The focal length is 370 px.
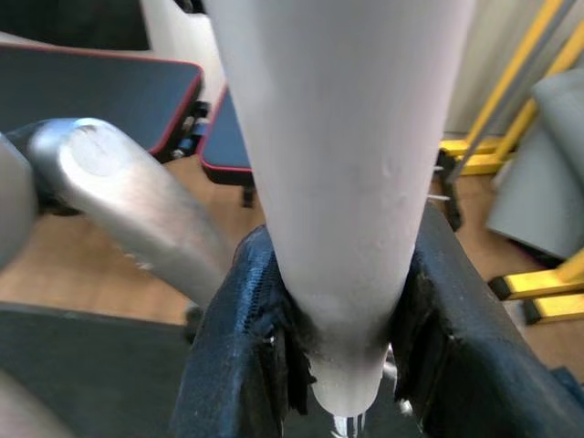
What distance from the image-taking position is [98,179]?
288 millimetres

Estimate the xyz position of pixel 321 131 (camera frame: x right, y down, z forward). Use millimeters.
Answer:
(4, -12, 54)

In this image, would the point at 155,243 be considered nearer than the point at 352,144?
No

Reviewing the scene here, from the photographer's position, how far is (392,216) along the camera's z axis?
0.055 m

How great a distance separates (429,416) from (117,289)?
928 mm

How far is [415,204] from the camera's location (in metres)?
0.056

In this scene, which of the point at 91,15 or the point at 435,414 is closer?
the point at 435,414

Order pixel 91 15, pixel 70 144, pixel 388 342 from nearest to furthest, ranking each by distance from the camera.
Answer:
pixel 388 342
pixel 70 144
pixel 91 15

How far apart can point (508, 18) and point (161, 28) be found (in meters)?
0.873

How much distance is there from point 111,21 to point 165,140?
52.2cm

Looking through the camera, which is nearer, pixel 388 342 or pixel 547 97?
pixel 388 342

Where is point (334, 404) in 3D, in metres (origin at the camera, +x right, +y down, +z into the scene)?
(0.011, 0.050, 0.098)

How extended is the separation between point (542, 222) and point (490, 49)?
0.475 m

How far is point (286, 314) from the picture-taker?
0.062 metres

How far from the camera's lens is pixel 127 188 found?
0.302 metres

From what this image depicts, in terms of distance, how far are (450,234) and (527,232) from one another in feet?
3.195

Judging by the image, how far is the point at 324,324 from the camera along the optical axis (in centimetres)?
6.8

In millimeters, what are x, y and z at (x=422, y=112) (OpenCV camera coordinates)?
(19, -15, 55)

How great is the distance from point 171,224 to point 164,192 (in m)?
0.030

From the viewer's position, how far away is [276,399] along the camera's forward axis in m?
0.061

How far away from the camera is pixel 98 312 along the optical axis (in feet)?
2.774

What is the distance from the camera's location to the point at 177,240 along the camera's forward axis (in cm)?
34.5

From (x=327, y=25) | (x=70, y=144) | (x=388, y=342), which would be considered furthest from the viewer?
(x=70, y=144)
